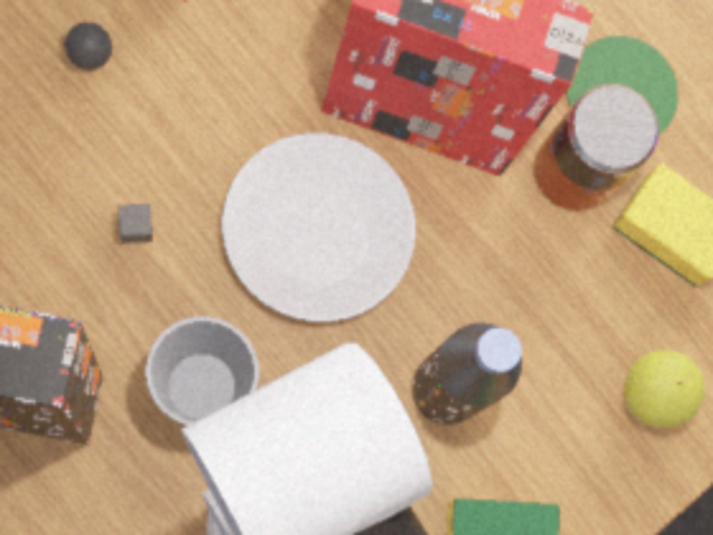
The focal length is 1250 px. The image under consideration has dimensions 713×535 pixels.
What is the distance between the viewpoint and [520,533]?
100.4cm

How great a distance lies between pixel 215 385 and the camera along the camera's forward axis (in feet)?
3.363

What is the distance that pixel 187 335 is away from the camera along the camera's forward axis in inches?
38.63

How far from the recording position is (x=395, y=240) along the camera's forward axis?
1.063m

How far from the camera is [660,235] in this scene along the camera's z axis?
1075 millimetres

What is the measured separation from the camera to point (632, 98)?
1020 mm

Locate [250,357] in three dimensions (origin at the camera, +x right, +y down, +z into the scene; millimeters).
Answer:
(-82, 70, 964)

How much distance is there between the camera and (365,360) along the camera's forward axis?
2.250 feet

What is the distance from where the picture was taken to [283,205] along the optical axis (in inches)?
42.16

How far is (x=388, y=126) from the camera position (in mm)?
1081
